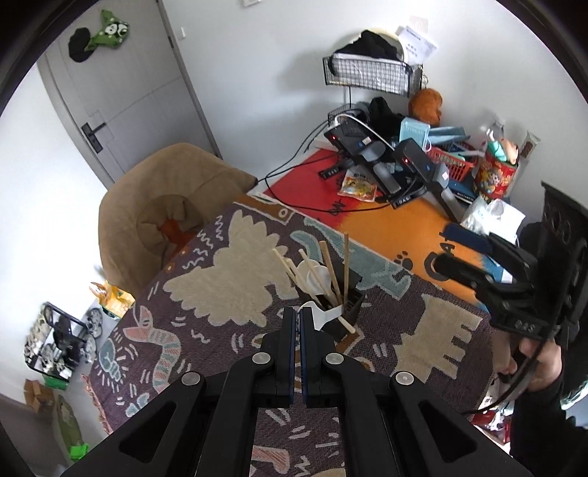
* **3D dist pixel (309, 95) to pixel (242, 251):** 28 inches
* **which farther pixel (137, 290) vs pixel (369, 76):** pixel (137, 290)
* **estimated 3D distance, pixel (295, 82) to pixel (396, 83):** 20 inches
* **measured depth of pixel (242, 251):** 18 inches
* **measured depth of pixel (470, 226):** 14 inches
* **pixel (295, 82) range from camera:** 28 inches
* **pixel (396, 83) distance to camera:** 15 inches
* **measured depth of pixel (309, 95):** 29 inches
